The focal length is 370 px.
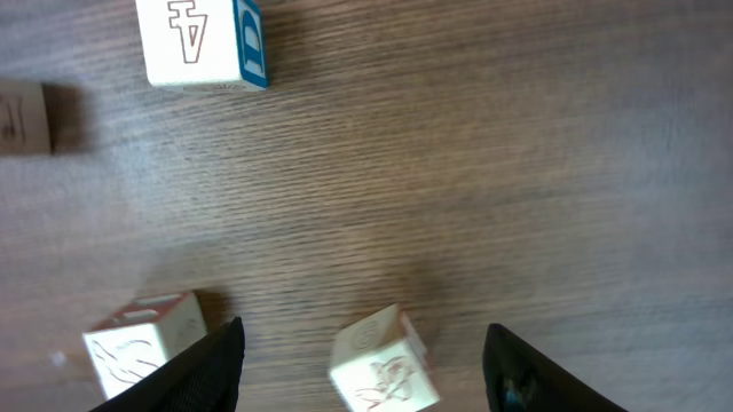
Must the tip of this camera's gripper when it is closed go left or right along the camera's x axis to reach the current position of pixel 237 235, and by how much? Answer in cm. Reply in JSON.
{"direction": "left", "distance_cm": 5.3}

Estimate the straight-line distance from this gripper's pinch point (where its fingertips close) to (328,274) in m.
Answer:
0.066

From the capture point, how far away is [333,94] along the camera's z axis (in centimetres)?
14.6

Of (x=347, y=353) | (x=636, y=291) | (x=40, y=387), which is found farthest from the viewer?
(x=40, y=387)

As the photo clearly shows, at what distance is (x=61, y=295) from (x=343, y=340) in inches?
5.17

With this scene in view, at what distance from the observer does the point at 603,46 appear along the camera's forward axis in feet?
0.456

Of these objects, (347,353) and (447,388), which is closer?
(347,353)

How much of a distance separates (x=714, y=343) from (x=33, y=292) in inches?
11.85

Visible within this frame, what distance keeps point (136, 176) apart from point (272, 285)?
2.88 inches

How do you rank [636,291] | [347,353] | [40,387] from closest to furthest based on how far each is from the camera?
[347,353]
[636,291]
[40,387]

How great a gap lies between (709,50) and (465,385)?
16.4 centimetres

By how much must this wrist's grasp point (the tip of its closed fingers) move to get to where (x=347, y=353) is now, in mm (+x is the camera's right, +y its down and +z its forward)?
(-5, 19, 40)

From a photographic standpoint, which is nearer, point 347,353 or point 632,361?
point 347,353

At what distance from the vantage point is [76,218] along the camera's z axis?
16.0cm

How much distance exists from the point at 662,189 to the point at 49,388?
288 millimetres

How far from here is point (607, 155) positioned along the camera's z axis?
0.479 ft

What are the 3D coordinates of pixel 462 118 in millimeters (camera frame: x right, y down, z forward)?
(39, -34, 146)

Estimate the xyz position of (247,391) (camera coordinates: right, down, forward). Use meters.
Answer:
(-0.054, 0.087, 0.172)

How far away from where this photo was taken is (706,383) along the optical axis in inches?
6.34

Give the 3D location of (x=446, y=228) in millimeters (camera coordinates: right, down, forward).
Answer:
(34, 10, 154)

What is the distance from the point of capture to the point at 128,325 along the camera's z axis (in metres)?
0.138

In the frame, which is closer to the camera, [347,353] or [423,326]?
[347,353]

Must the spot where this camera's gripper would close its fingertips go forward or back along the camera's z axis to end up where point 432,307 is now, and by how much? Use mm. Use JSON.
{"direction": "forward", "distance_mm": 65}

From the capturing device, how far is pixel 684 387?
162 millimetres

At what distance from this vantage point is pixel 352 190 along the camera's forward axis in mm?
152

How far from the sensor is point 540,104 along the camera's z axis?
144mm

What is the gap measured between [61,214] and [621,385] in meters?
0.258
